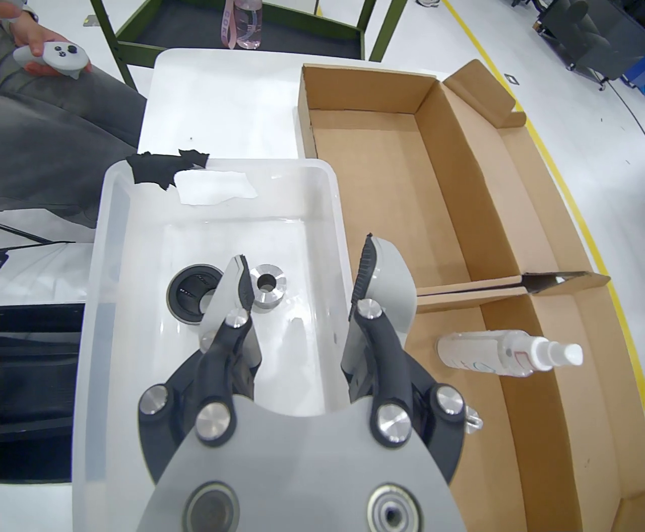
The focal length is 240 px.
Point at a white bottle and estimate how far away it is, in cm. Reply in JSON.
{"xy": [516, 353], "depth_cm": 18.8}
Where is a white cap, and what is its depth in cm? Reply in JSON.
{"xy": [552, 353], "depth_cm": 16.6}
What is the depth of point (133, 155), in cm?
19.5
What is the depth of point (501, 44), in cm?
195.8
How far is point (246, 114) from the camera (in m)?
0.361
